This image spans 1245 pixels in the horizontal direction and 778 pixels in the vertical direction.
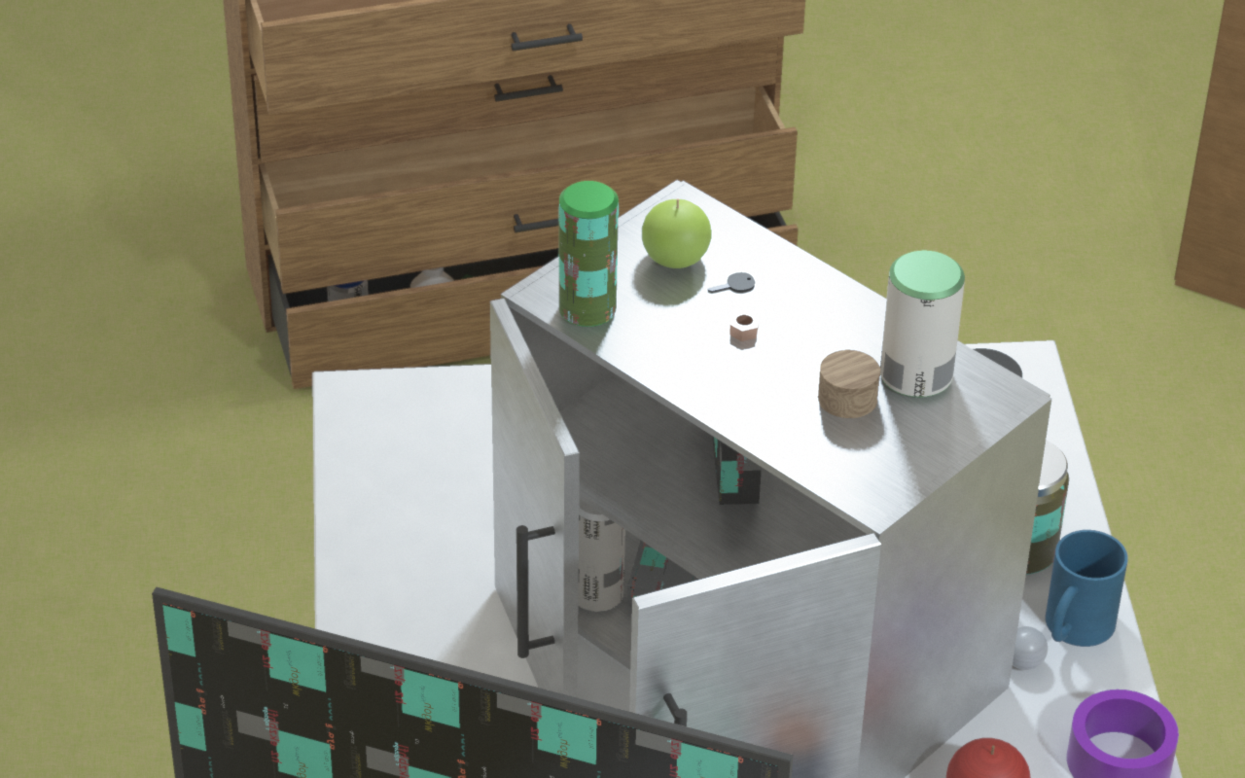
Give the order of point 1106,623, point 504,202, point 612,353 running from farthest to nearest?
point 504,202, point 1106,623, point 612,353

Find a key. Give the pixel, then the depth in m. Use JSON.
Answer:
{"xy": [736, 283], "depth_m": 2.788}

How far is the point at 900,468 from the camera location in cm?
260.8

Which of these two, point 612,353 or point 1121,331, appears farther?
point 1121,331

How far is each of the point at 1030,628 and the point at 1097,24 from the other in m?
2.468

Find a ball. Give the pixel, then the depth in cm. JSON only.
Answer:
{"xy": [1029, 649], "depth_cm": 292.0}

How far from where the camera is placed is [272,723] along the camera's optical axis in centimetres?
243.2

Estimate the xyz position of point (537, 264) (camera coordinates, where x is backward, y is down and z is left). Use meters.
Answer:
(-4.640, -0.194, 0.132)

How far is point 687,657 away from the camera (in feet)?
8.332

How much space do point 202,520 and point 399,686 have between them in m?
1.946

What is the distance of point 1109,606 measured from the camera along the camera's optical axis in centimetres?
294.3

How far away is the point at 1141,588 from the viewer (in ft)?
13.706

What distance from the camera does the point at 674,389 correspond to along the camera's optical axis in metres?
2.680

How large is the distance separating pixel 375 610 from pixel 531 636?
18.6 centimetres

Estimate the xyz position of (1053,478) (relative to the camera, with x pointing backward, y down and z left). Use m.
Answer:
(-2.973, 0.089, -0.428)

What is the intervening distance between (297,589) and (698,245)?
60.08 inches

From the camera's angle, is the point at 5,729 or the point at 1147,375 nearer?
the point at 5,729

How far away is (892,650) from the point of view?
268.0cm

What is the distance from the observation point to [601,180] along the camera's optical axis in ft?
14.397
